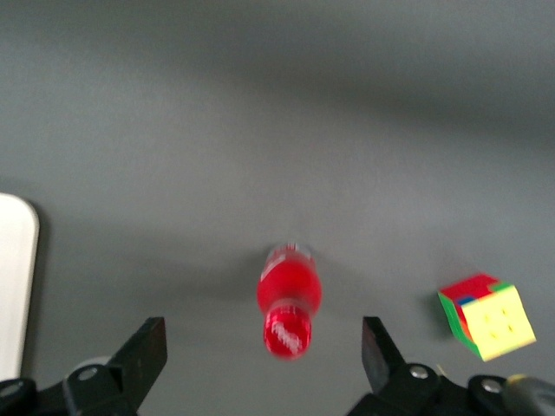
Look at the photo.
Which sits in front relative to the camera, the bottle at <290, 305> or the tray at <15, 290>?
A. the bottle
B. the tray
A
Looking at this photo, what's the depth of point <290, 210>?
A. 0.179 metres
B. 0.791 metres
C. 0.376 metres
C
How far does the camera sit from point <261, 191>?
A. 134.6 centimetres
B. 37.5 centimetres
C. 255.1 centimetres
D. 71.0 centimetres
B
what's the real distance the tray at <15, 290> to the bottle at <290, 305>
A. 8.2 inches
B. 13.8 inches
B
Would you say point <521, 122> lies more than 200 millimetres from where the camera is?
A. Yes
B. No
A
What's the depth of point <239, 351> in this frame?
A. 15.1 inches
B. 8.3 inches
A
